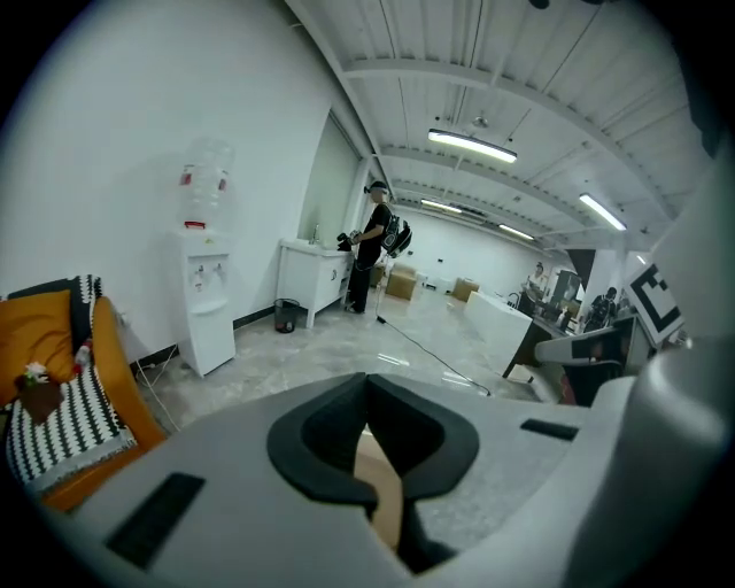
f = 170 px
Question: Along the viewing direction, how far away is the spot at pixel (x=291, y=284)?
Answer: 165.3 centimeters

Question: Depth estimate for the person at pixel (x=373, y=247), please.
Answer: 212.5 centimeters

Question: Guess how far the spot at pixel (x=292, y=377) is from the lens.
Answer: 106.0 centimeters

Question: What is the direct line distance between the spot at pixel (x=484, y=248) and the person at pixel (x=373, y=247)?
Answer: 416.8 centimeters

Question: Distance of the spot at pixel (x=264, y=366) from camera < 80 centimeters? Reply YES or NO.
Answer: NO

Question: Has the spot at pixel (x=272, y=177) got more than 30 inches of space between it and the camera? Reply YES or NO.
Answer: YES

